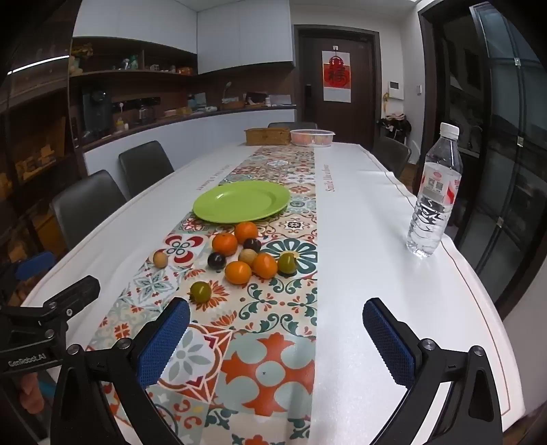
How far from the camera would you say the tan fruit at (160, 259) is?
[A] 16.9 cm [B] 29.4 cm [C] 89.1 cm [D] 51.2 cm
B
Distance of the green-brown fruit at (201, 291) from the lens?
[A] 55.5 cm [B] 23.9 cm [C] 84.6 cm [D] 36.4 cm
B
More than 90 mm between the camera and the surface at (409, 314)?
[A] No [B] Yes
B
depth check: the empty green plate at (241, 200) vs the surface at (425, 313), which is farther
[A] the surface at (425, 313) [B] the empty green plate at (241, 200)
B
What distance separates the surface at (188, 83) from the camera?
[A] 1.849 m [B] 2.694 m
A
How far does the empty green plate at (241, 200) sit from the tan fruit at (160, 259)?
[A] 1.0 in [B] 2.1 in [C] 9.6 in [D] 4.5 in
C
